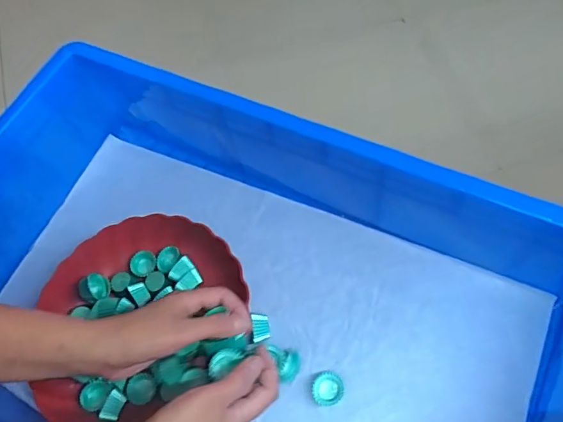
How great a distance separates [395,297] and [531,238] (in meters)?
0.158

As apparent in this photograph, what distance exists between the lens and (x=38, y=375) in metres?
0.357

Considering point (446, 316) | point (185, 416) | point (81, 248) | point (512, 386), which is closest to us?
point (185, 416)

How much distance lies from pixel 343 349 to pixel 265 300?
106 millimetres

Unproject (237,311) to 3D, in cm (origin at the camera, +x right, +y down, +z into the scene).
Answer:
(-4.0, 9.0, 41.6)

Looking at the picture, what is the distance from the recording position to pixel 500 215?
16.42 inches

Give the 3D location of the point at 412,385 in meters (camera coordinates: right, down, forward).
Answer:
(0.135, 0.180, 0.479)

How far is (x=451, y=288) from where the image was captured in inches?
20.31

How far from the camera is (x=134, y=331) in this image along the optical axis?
0.367 m

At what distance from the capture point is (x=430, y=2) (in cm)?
159.3

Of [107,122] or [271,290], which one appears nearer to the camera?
[271,290]

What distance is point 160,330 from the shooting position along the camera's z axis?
0.372 metres

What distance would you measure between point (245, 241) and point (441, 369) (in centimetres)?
26.7

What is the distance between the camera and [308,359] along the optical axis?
1.639 ft

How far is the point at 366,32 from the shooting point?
1712 millimetres

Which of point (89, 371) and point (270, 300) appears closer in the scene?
point (89, 371)

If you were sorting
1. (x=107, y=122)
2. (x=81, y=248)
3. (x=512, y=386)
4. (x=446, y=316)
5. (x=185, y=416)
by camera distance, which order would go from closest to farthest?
(x=185, y=416), (x=512, y=386), (x=446, y=316), (x=81, y=248), (x=107, y=122)

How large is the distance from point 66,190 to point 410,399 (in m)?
0.505

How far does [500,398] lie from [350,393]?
146mm

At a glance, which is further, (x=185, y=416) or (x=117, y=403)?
(x=117, y=403)

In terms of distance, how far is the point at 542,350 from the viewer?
46.4 centimetres

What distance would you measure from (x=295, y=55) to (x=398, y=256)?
152.3cm

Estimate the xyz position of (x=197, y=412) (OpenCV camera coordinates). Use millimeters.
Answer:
(-63, 152, 349)
